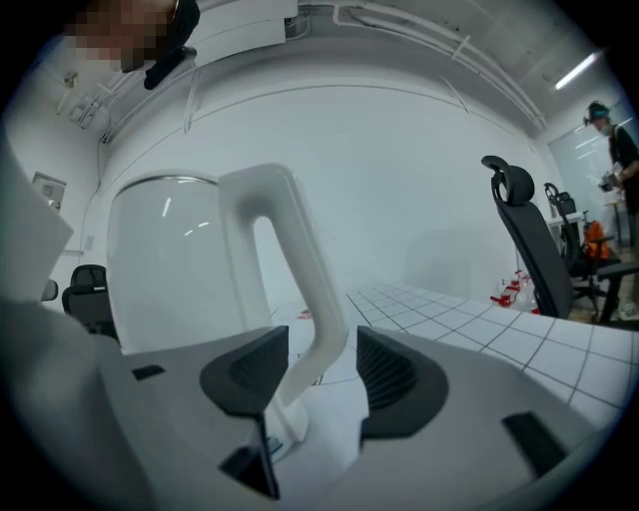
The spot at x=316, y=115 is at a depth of 27.8 in.
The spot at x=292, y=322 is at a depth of 16.4 in.
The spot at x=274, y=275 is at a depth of 25.5 in.
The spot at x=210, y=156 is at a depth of 26.4 in.
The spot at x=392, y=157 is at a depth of 27.7 in.
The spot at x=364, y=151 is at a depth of 27.5 in.
